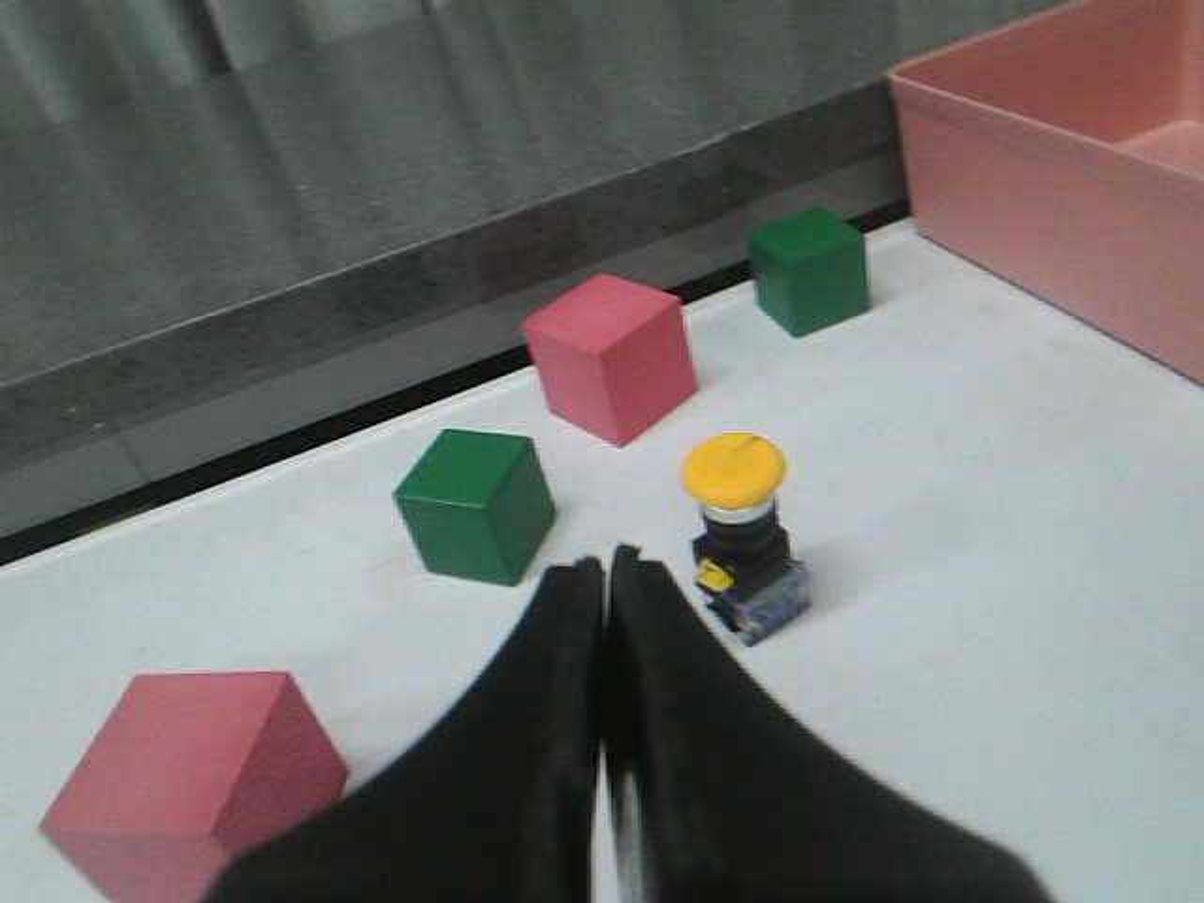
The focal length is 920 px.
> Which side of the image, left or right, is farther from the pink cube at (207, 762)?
right
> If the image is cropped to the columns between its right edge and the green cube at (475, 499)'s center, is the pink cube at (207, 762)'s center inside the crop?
no
